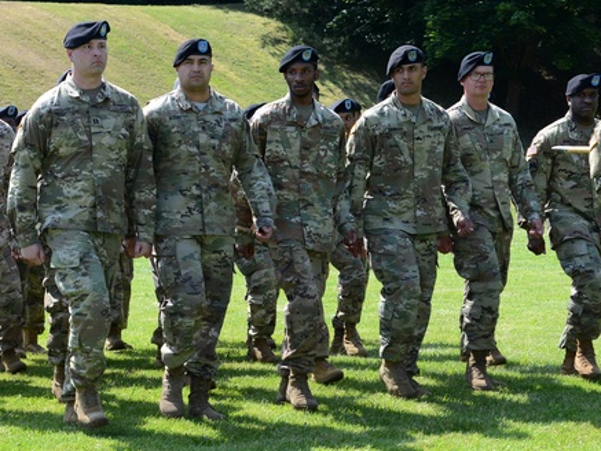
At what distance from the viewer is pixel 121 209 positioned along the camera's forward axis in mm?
9120

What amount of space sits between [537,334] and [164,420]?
5.26 meters

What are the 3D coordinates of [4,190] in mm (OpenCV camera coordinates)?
(-2294, -273, 10482)

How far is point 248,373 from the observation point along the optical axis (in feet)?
37.5

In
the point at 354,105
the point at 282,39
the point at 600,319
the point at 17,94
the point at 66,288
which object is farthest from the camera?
the point at 282,39

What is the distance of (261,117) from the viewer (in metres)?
10.2

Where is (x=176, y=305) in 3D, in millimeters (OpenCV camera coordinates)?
(-829, 540, 9025)

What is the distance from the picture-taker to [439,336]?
535 inches

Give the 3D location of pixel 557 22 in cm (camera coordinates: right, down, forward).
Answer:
(757, -597, 3919)

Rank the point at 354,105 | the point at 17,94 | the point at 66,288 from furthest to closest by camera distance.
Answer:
the point at 17,94
the point at 354,105
the point at 66,288

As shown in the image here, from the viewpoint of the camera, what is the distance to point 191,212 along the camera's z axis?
9.18 metres

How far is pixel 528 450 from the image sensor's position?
8.12 m

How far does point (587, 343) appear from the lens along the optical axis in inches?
430

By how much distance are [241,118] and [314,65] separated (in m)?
0.82

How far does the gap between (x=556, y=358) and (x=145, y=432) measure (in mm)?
4476

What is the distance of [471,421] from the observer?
9.07 meters

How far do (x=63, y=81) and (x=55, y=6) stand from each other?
38.0 m

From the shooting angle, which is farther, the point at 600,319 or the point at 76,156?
the point at 600,319

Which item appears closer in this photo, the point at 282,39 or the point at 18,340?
the point at 18,340

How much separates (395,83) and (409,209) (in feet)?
3.21

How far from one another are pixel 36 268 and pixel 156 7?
36685mm

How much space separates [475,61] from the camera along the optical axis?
10.7 meters
